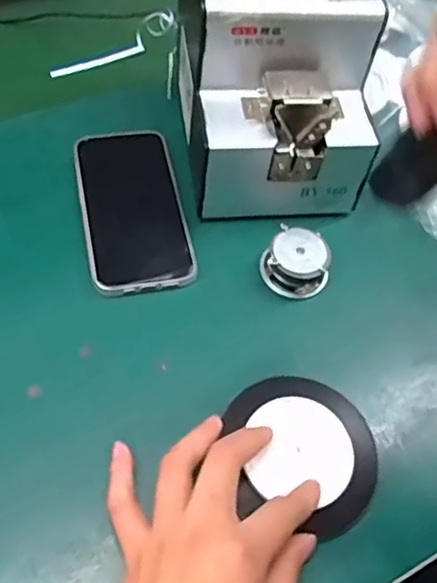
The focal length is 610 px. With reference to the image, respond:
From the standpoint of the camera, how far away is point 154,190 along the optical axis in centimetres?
47.2

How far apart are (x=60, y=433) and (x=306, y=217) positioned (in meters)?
0.236

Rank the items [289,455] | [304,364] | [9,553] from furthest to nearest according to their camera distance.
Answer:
[304,364]
[289,455]
[9,553]

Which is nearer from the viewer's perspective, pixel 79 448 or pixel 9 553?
pixel 9 553

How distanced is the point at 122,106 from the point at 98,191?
0.115 metres

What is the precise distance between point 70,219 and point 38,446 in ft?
0.555

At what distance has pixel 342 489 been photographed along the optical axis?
0.370 m

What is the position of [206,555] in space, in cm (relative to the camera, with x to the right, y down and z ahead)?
(-0.6, 12.7, 29.7)

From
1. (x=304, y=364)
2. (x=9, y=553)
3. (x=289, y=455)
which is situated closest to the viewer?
(x=9, y=553)

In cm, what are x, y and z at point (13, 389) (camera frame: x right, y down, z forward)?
(-12.8, 6.1, 39.0)

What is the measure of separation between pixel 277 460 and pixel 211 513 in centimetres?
7.4

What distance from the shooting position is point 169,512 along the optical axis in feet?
1.064

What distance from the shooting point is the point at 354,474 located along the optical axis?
379 mm

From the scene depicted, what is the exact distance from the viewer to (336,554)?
354 mm

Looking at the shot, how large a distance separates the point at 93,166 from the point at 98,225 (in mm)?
57

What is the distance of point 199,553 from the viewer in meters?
0.299

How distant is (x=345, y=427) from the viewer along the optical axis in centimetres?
39.0

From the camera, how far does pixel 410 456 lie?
1.288 ft

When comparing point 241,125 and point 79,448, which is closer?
point 79,448

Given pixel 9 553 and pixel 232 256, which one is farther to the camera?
pixel 232 256

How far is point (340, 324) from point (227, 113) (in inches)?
6.64

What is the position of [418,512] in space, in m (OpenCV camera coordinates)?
(0.123, 0.135, 0.376)

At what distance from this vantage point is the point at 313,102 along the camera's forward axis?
41.6 cm
